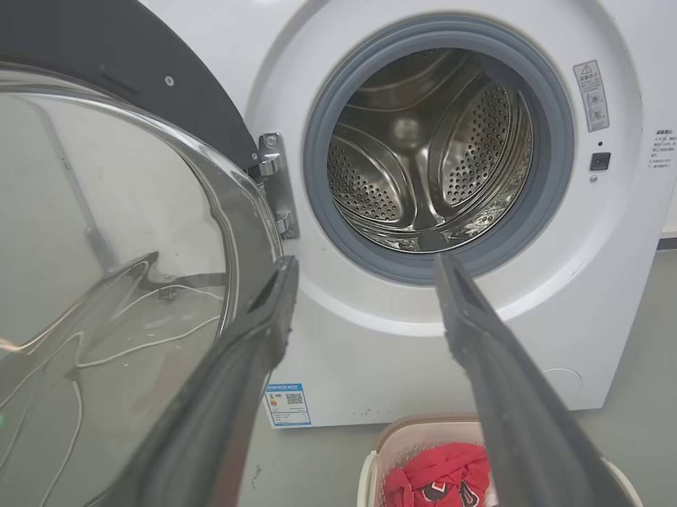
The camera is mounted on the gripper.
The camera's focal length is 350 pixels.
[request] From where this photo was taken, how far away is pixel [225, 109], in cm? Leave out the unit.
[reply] 33.9
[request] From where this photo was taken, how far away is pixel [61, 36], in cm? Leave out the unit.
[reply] 22.0
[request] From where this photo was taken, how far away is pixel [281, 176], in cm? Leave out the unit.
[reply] 44.9
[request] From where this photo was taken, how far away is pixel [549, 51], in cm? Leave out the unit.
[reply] 35.2
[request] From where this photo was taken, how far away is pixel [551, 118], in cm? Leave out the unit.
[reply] 38.4
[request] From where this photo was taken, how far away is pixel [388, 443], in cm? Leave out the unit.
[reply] 47.7
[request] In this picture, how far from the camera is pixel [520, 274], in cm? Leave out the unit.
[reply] 48.1
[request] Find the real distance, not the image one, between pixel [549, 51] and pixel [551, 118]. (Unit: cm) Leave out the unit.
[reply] 7.4
